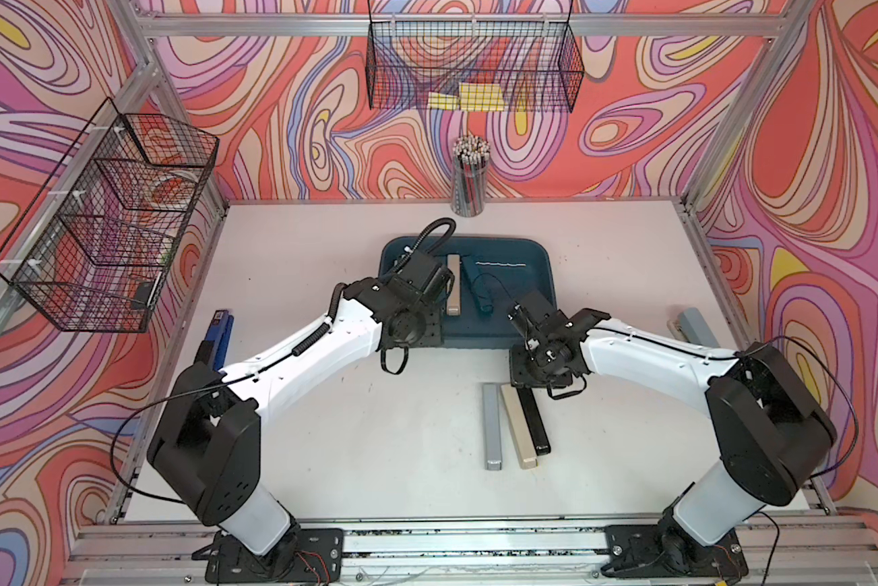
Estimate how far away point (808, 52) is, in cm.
88.6
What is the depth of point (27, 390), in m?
0.683
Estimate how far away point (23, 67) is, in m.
0.672
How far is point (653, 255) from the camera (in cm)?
113.0
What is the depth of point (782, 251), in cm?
94.1
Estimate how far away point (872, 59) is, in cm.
75.0
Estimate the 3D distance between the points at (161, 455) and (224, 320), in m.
0.539
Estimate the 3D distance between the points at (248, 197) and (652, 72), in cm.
97.7
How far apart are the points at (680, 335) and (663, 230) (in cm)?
30.3
